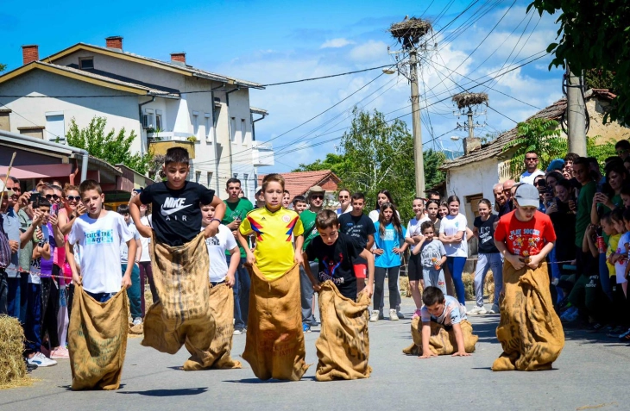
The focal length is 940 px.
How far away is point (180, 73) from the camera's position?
5962 cm

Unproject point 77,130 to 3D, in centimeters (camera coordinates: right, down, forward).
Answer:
(-1272, -402, 5047)

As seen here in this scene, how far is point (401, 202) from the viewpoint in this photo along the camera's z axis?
49656 mm

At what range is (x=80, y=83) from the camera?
55.0 meters

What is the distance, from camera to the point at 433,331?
11531 mm

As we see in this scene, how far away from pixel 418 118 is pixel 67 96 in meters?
28.1

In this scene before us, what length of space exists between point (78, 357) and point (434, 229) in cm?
840

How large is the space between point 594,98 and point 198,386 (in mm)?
24490

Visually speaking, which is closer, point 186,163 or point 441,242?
point 186,163

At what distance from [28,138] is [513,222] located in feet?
55.5

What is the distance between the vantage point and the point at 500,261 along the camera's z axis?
54.7 feet

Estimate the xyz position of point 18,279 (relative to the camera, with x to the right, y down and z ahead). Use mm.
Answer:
(-3561, 891, 11328)

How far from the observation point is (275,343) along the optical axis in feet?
31.1

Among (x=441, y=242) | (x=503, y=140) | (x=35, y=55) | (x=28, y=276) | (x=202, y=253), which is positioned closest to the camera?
(x=202, y=253)

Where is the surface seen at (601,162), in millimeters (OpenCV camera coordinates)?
(7920, -1195, 26109)

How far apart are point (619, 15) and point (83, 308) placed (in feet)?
25.3

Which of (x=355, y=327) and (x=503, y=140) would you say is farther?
(x=503, y=140)

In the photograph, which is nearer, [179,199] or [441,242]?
[179,199]

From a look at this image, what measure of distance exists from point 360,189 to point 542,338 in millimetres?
44255

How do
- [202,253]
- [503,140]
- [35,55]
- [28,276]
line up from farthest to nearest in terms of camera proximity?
[35,55] > [503,140] > [28,276] > [202,253]

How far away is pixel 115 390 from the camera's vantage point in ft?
30.7

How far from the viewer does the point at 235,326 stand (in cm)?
1548

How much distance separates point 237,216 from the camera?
15.7 m
